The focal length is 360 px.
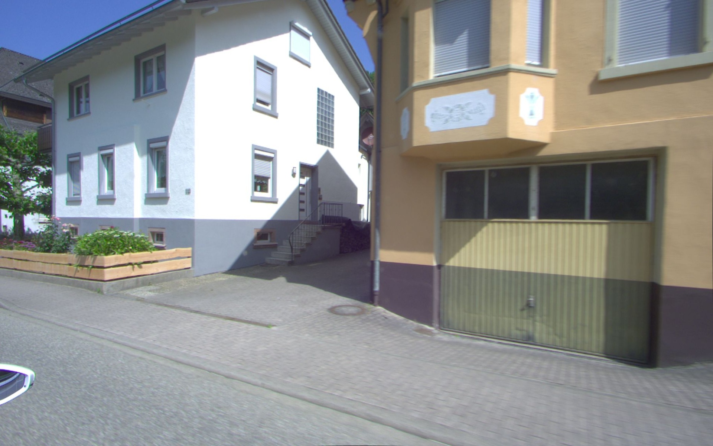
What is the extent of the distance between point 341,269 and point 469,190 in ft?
19.4

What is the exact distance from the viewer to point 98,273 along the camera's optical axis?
8.69 m

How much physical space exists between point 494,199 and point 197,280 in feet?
26.0

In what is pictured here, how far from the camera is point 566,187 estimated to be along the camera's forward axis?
18.6 feet

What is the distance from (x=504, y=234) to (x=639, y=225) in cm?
181

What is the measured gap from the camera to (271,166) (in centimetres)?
1314

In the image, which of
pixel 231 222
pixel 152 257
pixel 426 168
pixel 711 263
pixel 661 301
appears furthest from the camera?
pixel 231 222

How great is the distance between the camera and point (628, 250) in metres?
5.30

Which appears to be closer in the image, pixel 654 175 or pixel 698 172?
pixel 698 172

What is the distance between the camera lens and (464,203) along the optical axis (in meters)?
6.47

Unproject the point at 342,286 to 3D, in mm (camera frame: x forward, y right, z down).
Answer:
(9069, -359, 1351)

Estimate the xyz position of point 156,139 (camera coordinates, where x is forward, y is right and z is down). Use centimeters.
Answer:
(1152, -632, -273)

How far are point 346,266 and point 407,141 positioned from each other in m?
6.32

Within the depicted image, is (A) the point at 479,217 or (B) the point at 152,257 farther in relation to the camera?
(B) the point at 152,257

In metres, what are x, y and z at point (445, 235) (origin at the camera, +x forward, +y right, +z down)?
(6.69, 1.62, 0.10)

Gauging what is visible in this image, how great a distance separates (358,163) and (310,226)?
6083 millimetres

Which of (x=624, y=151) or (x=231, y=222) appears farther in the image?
(x=231, y=222)

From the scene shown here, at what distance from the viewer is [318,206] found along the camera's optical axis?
1526 cm

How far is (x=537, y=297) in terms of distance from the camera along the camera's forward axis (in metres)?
5.91

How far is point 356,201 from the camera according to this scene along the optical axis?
17849mm

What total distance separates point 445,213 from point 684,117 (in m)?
3.48

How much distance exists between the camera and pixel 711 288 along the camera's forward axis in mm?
4630

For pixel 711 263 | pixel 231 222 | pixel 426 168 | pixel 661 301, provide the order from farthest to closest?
pixel 231 222 > pixel 426 168 > pixel 661 301 > pixel 711 263
